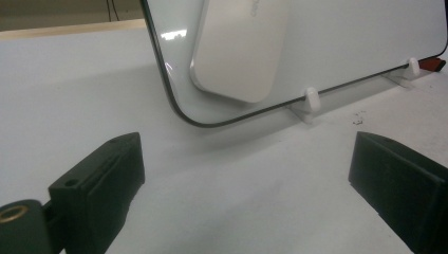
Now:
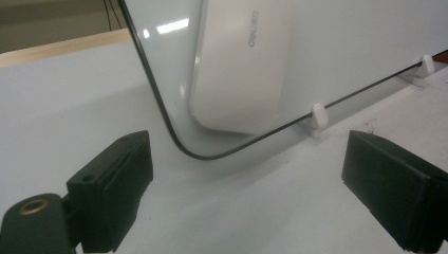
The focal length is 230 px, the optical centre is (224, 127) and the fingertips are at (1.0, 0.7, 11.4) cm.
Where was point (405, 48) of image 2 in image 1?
[394, 47]
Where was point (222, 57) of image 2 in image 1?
[225, 24]
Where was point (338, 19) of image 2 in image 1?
[334, 13]
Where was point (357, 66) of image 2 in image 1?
[349, 58]
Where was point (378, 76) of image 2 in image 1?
[369, 71]
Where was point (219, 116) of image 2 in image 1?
[218, 80]
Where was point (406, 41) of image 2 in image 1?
[394, 43]
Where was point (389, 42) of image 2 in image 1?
[379, 41]
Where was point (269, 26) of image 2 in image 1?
[271, 3]
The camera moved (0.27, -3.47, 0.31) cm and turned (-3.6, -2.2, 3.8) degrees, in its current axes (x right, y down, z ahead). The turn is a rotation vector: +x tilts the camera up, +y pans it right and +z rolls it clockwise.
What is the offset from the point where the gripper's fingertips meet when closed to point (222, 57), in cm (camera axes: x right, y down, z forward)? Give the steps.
Match in image 1: (225, 24)
Lens distortion: small
Corrected for the turn = (225, 24) rotated by (3.6, 2.2, -3.8) degrees = (226, 6)
Shift in y = 6 − 57 = -51 px
Pixels from centre = 6 − 127 = -121 px
Depth = (focal length × move down − pixels from centre × move ahead) ÷ shift = (230 × (-3.47) − (-121) × 0.31) ÷ (-51) = (-798.1 − (-37.51)) ÷ (-51) = -760.59 ÷ (-51) = 14.9 cm
Right of the camera = (x − centre x) × depth ÷ focal length = (222 − 224) × 14.9 ÷ 230 = -0.1 cm
Down from the camera = (y − centre y) × depth ÷ focal length = (57 − 127) × 14.9 ÷ 230 = -4.5 cm
Offset = (right, down, depth) − fingertips = (-0.1, -4.5, 14.9) − (1.0, 0.7, 11.4) = (-1.1, -5.2, 3.5) cm
Is that point where the fingertips would close? no
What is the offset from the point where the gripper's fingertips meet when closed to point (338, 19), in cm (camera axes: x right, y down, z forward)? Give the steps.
Match in image 1: (334, 13)
Lens distortion: small
Corrected for the turn = (334, 13) rotated by (3.6, 2.2, -3.8) degrees = (340, -16)
Shift in y = -16 − 19 = -35 px
Pixels from centre = -16 − 127 = -143 px
Depth = (focal length × move down − pixels from centre × move ahead) ÷ shift = (230 × (-3.47) − (-143) × 0.31) ÷ (-35) = (-798.1 − (-44.33)) ÷ (-35) = -753.77 ÷ (-35) = 21.5 cm
Right of the camera ≈ 10.8 cm
Down from the camera ≈ -10.2 cm
Offset = (right, down, depth) − fingertips = (10.8, -10.2, 21.5) − (1.0, 0.7, 11.4) = (9.8, -10.9, 10.1) cm
Is that point where the fingertips would close? no
